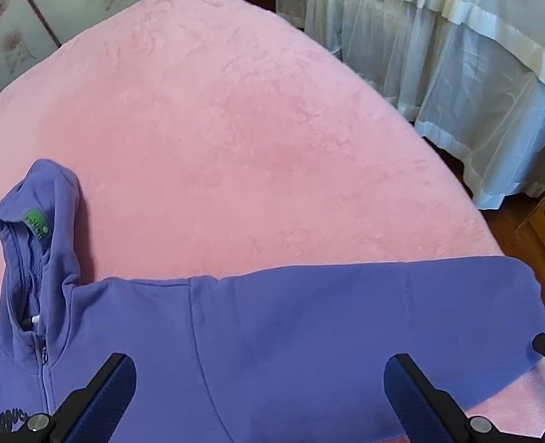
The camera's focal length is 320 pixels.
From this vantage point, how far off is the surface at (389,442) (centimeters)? The surface at (389,442) sits about 21.8 cm away.
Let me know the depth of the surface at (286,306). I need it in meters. 0.287 m from the camera.
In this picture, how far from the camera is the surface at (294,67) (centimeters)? It's roughly 47.7 cm from the lens.
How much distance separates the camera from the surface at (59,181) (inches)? It's 14.7 in away.
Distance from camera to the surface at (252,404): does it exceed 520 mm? no
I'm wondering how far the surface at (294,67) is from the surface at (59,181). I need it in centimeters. Close to 39.8 cm.
